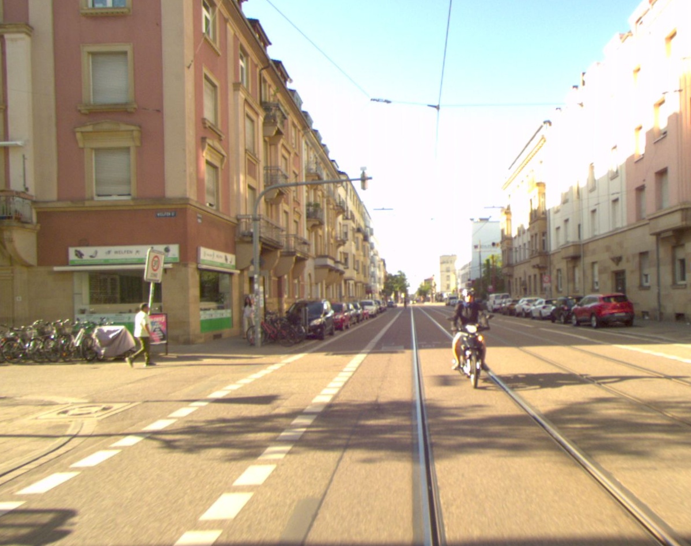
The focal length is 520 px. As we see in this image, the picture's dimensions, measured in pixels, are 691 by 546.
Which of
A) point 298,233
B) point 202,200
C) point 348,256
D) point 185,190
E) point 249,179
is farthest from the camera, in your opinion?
point 348,256

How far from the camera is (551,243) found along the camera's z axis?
1750 inches

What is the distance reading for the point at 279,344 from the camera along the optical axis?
1826 cm

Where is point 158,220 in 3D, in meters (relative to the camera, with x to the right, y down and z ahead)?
(-6.23, -1.74, 19.07)

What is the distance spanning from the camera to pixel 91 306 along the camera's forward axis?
20.4 metres

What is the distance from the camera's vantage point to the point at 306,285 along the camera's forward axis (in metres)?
38.4

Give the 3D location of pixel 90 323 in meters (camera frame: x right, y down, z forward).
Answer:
(-8.63, 1.81, 19.37)

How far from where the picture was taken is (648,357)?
11.8 metres

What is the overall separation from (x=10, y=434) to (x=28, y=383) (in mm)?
6084

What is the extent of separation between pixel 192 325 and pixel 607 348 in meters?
13.6

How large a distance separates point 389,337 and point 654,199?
1436 centimetres

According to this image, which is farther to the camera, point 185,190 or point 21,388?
point 185,190

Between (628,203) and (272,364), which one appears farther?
(628,203)

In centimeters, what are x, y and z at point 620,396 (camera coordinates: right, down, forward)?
(439, 195, 773)

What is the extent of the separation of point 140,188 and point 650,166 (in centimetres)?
2224

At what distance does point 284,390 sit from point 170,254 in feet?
34.4

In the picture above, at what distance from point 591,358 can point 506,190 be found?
5667 centimetres

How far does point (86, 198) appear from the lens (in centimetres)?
1949

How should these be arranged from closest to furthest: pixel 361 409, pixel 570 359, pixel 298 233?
pixel 361 409
pixel 570 359
pixel 298 233

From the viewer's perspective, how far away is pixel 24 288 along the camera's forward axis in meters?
19.5

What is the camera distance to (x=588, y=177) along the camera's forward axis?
114 feet

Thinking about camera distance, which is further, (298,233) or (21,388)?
(298,233)

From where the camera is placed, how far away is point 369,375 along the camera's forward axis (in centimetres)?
1138
